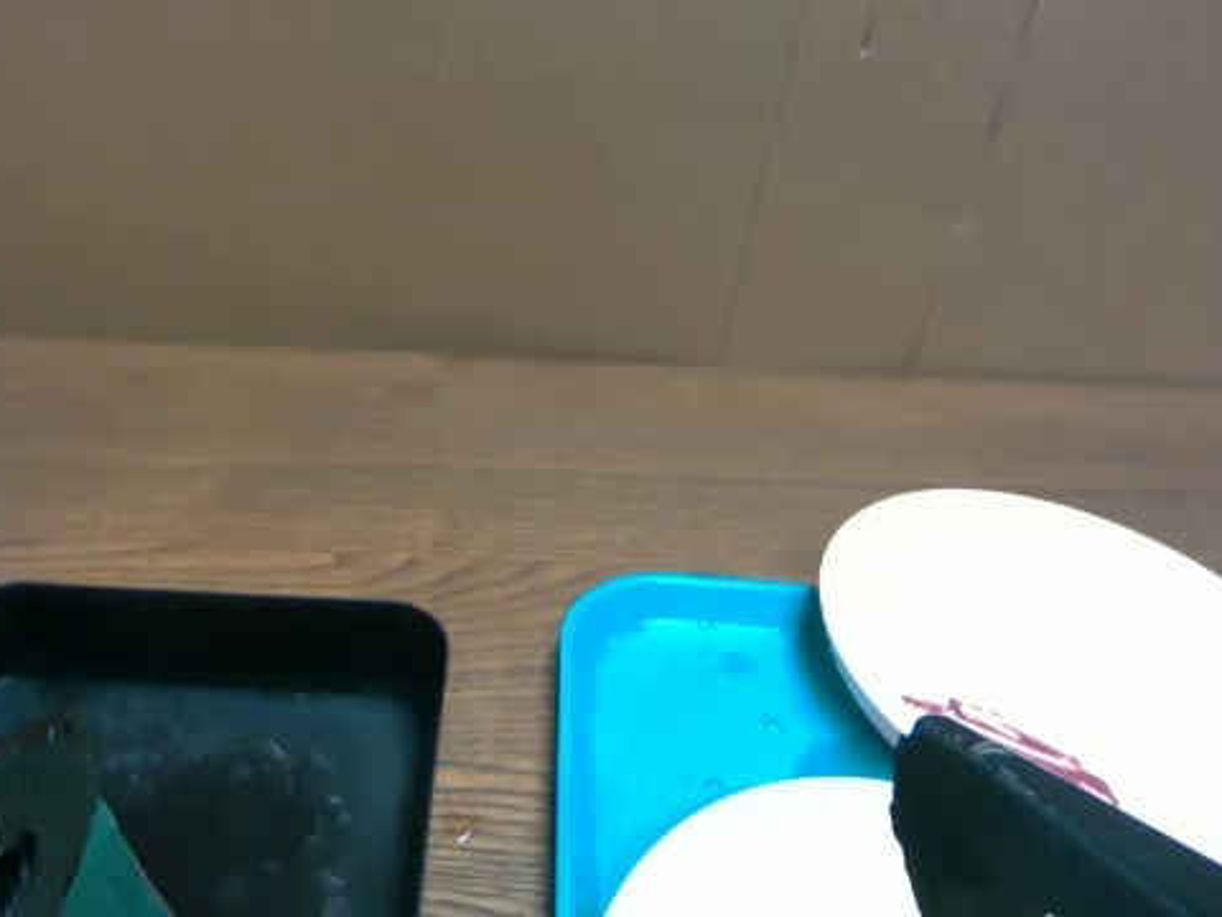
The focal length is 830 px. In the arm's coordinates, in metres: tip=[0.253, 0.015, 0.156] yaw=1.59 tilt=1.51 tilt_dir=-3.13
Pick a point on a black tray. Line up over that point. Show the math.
Black tray: pixel (253, 701)
Where the gripper would land: below the picture
Offset right in the picture: about -0.084 m
Offset up in the picture: about 0.163 m
Picture right, in the arm's axes = (cos(yaw), sin(yaw)) = (cos(1.59), sin(1.59)) = (-0.019, 1.000)
Picture up, in the arm's axes = (-sin(yaw), cos(yaw)) = (-1.000, -0.019)
Move = offset right * picture right + offset up * picture up = -0.084 * (-0.019, 1.000) + 0.163 * (-1.000, -0.019) = (-0.161, -0.087) m
Goal = tip + move = (0.253, 0.015) + (-0.161, -0.087) = (0.092, -0.072) m
Distance to move = sqrt((-0.161)^2 + (-0.087)^2) = 0.183 m
Lined up already (within 0.02 m)? 0.183 >= 0.02, so no
